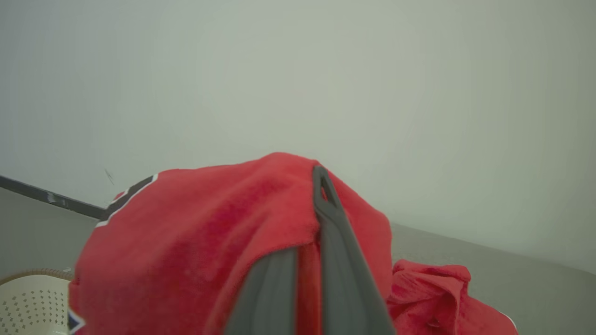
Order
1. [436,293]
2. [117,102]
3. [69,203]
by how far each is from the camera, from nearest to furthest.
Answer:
1. [436,293]
2. [117,102]
3. [69,203]

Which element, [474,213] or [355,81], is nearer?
[355,81]

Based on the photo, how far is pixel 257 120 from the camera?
578 mm

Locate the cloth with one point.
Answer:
(210, 233)

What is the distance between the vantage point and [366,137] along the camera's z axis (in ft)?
1.908

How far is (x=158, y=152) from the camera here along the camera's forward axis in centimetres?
62.1

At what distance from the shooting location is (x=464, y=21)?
1.529ft

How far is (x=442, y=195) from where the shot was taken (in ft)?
2.069

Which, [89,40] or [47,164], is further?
[47,164]

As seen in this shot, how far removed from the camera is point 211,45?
1.697ft

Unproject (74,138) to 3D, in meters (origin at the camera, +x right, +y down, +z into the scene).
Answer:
(-0.629, -0.073, 0.614)

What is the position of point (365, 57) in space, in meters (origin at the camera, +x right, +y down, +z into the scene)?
(0.149, -0.240, 0.509)

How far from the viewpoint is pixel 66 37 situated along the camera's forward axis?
1.696 ft

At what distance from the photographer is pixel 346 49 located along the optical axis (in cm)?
50.4

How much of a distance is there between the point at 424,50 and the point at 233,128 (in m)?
0.477

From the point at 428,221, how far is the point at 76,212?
1.084 metres

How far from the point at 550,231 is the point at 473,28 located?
66.5 centimetres

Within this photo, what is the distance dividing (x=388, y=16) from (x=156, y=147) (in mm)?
650
